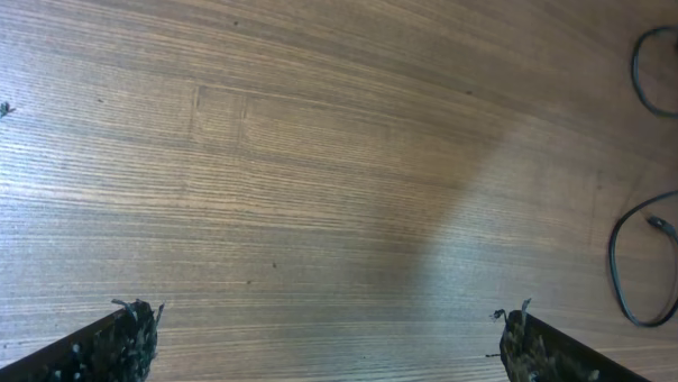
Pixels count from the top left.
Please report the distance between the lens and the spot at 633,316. 48.6 cm
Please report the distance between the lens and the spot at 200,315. 27.3 cm
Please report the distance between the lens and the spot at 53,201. 23.8 cm
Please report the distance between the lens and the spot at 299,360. 30.2 cm
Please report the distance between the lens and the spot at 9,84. 23.2 cm
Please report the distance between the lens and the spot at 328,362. 31.3 cm
